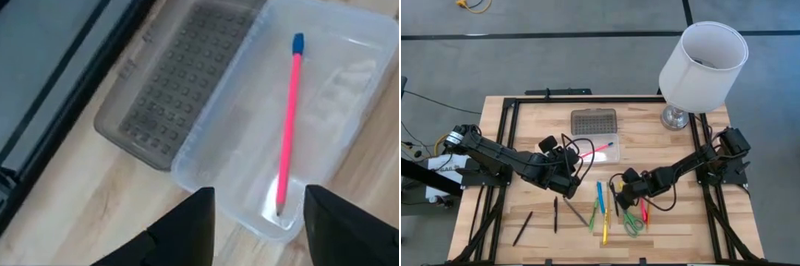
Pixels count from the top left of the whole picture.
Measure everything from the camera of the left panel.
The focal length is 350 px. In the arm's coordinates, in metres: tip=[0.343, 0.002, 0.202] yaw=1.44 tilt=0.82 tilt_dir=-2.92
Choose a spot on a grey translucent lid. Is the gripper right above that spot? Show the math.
Grey translucent lid: pixel (185, 71)
Going straight down, the gripper lands at: (332, 260)
Error right in the picture ≈ -0.142 m
Error up in the picture ≈ 0.214 m
Picture right, in the arm's axes = (cos(yaw), sin(yaw)) = (cos(1.44), sin(1.44)) = (0.130, 0.991)
Picture up, in the arm's axes = (-sin(yaw), cos(yaw)) = (-0.991, 0.130)
Move = error right × picture right + error up × picture up = -0.142 × (0.130, 0.991) + 0.214 × (-0.991, 0.130) = (-0.231, -0.113) m
Target = tip + move = (0.343, 0.002) + (-0.231, -0.113) = (0.112, -0.111) m
Distance to move = √((-0.231)² + (-0.113)²) = 0.257 m
Lined up (within 0.02 m)? 0.257 ≥ 0.02, so no
